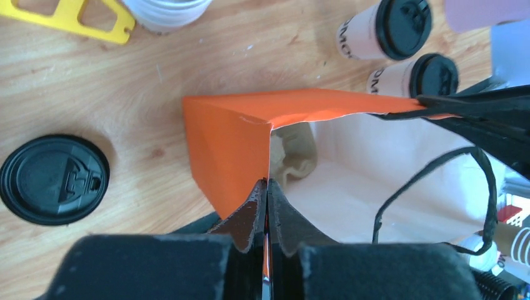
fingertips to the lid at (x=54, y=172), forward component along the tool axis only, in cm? About 8.0 cm.
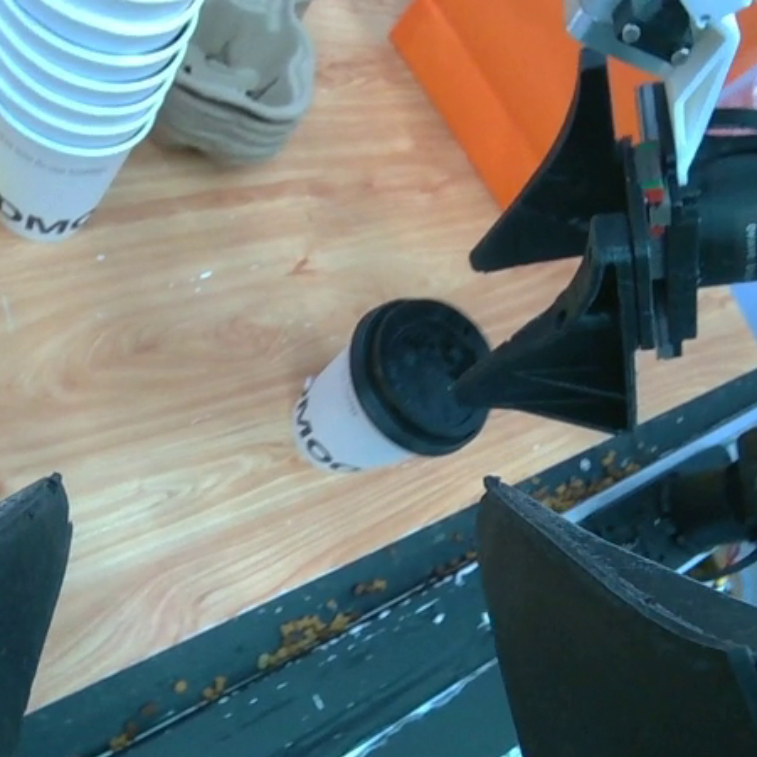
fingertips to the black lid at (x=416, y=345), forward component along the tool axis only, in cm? About 19.4 cm.
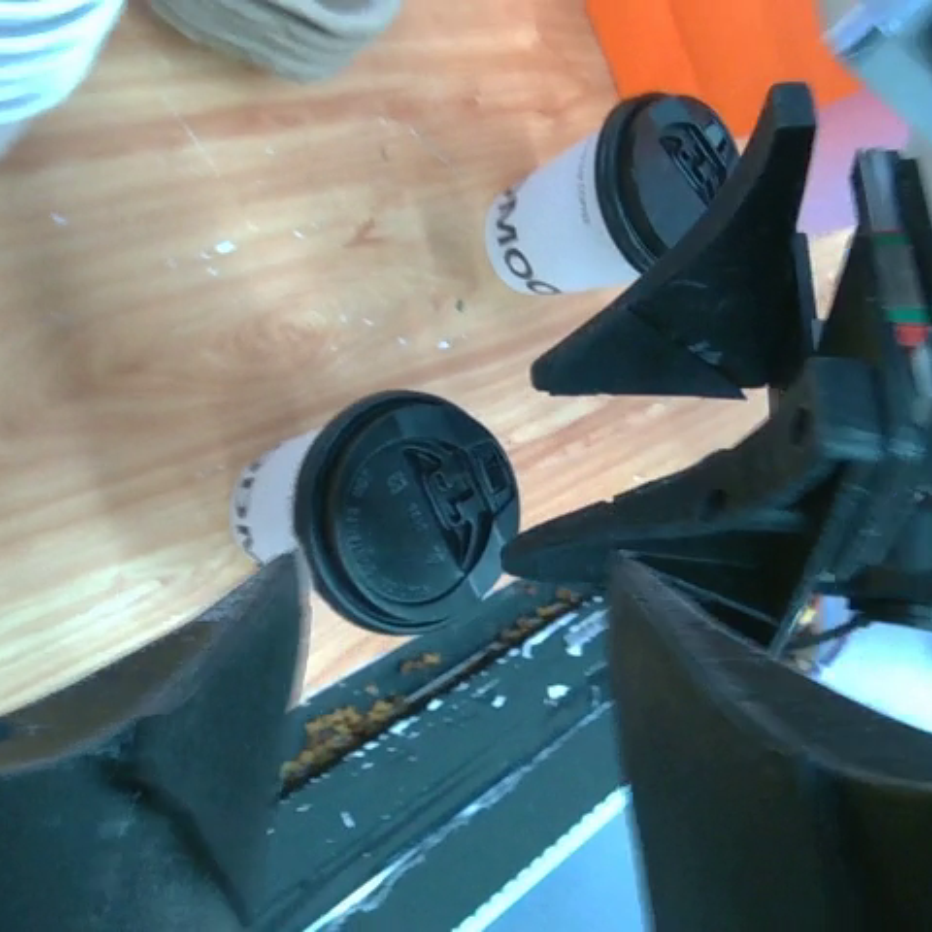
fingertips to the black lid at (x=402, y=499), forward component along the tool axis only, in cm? About 10.0 cm.
